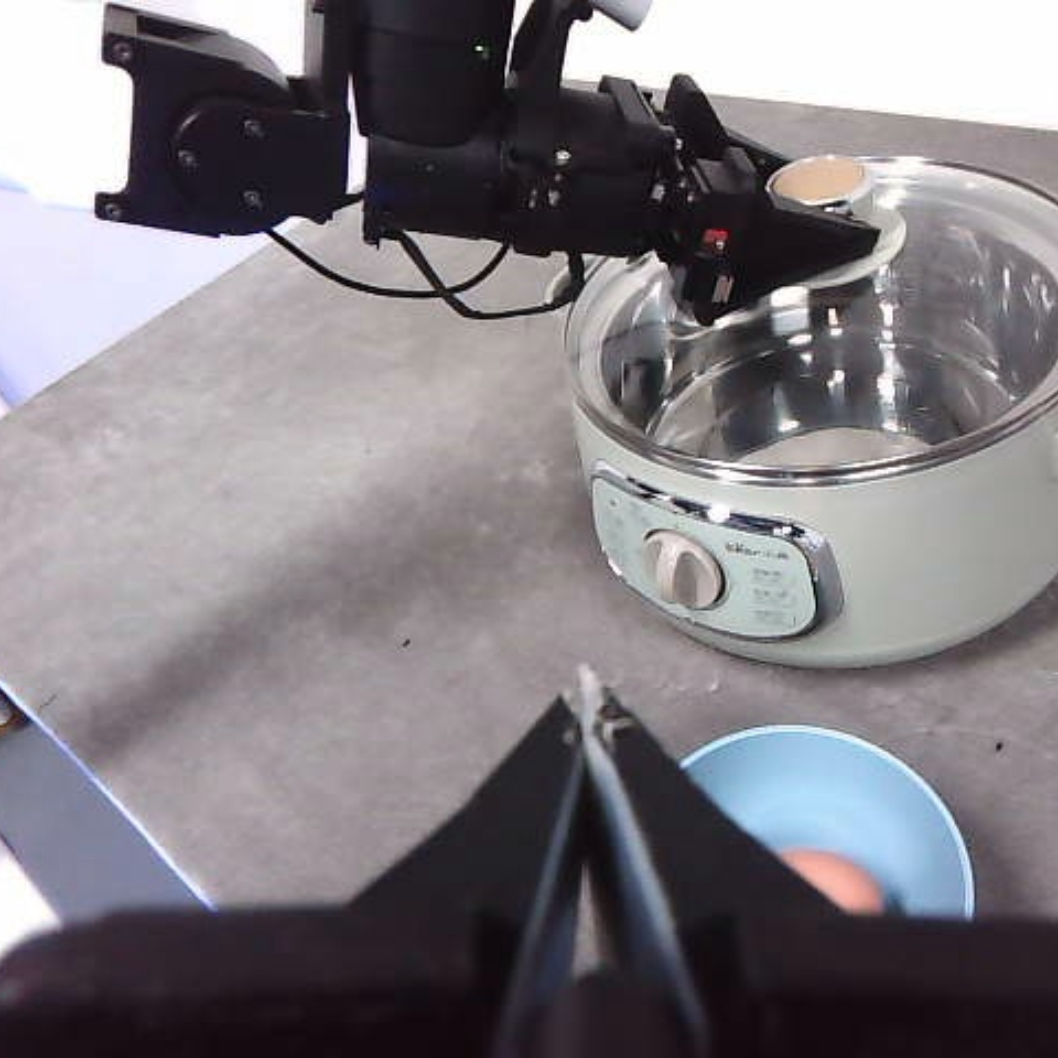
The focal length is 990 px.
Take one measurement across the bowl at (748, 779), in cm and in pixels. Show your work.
True size ≈ 10.2 cm
Opposite edges: (710, 743), (972, 869)
Size in the image = sqrt((972 - 710)^2 + (869 - 743)^2) = 291 px
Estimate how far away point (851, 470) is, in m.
0.37
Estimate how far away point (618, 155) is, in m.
0.36
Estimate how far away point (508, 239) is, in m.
0.38
